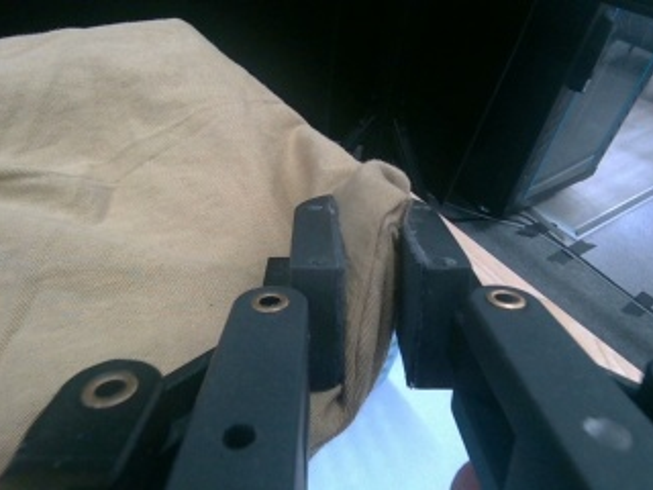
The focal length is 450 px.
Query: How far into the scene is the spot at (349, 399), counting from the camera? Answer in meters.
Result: 0.091
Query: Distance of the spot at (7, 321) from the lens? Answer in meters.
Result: 0.127
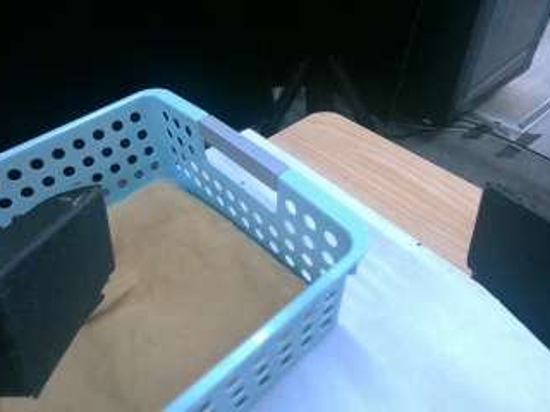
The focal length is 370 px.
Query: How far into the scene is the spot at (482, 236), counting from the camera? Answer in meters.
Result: 0.090
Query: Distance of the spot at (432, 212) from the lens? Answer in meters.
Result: 0.313
